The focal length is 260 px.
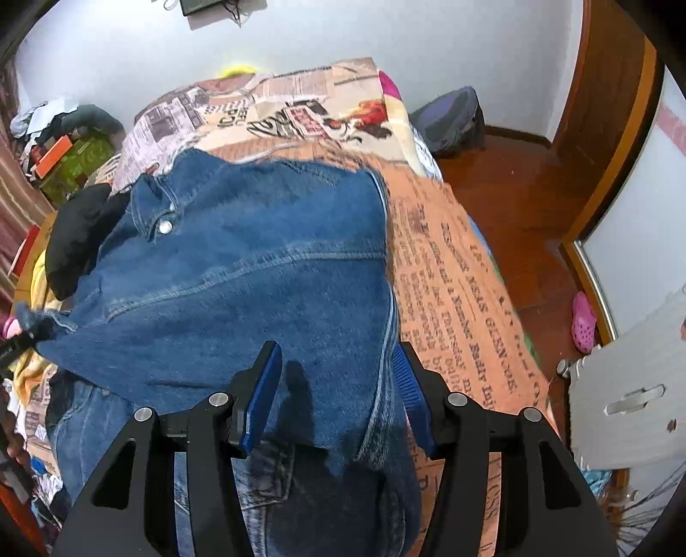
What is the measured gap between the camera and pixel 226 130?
0.39 metres

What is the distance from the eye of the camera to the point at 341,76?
1.762 feet

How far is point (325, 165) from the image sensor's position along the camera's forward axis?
0.809ft

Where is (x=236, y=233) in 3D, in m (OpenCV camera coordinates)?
(-0.086, -0.044, 0.218)

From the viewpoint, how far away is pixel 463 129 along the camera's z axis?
1.06 meters

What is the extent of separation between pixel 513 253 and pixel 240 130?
1010 mm

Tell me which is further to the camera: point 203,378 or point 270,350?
point 203,378

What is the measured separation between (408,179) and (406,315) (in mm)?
178

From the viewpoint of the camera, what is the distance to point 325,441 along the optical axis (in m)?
0.12

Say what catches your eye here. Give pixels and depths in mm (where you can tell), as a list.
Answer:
- newspaper-print cover (454, 274): 211 mm
- green box (72, 163)
- pink shoe (583, 321)
- blue denim jacket (257, 265)

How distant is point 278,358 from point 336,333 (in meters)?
0.05

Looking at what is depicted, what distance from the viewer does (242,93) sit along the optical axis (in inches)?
21.82

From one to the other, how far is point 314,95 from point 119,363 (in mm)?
667

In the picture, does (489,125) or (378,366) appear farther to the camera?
(489,125)

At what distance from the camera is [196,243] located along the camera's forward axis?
227 mm

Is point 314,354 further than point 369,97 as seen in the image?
No

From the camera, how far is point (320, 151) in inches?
11.45

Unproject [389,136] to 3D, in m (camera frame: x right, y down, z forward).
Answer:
(0.112, -0.306, 0.479)
